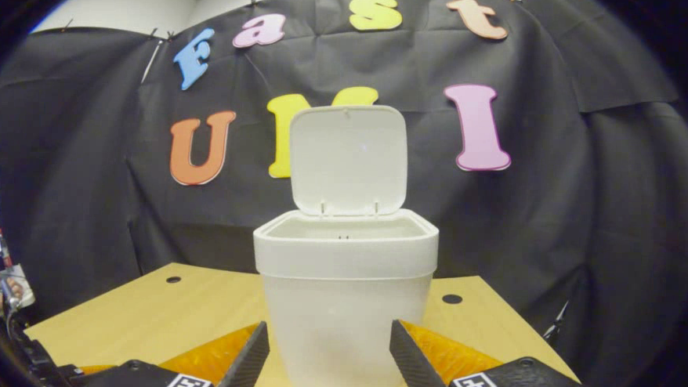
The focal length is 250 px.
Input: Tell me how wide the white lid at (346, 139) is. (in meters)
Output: 0.193
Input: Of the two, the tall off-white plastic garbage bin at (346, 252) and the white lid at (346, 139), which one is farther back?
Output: white lid
